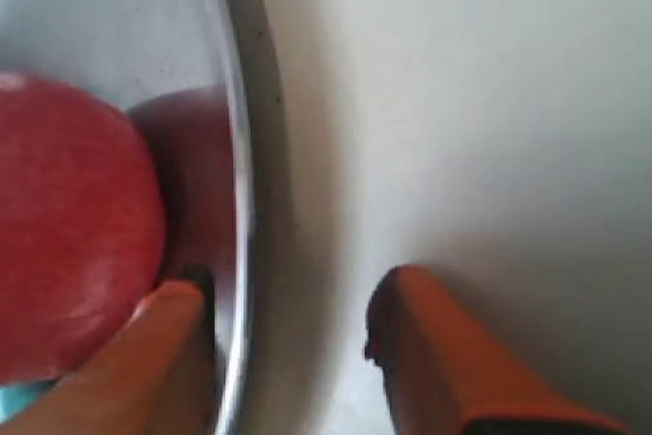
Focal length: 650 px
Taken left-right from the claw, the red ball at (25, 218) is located 5.8cm left.
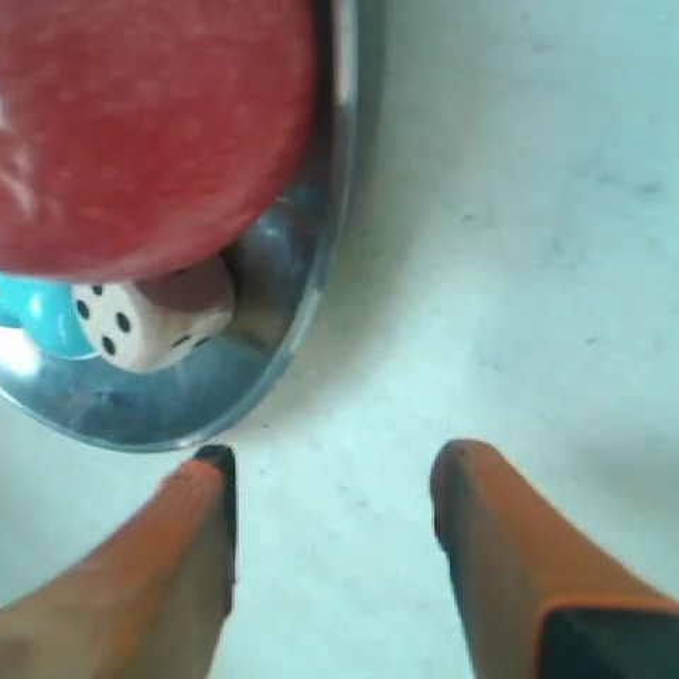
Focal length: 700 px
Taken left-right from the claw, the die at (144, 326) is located 4.6cm left.
